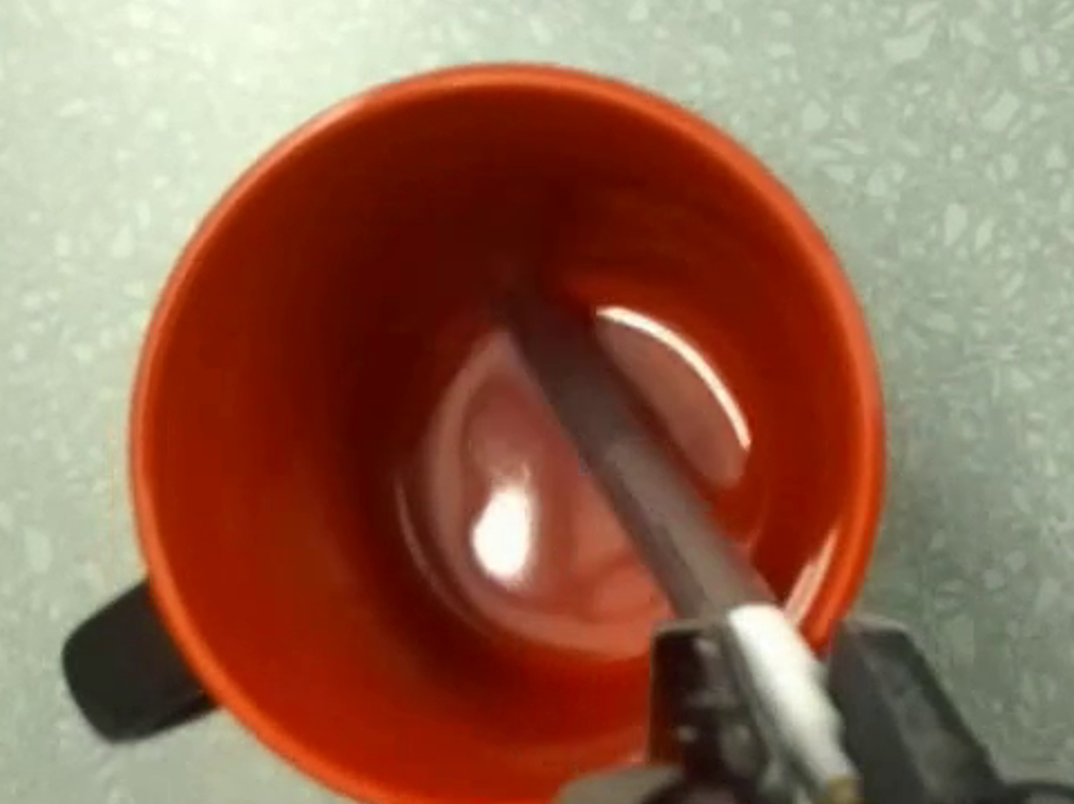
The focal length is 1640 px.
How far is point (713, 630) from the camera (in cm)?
16.6
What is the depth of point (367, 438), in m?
0.25
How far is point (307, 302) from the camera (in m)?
0.21
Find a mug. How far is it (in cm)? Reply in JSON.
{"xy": [396, 599], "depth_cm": 24.8}
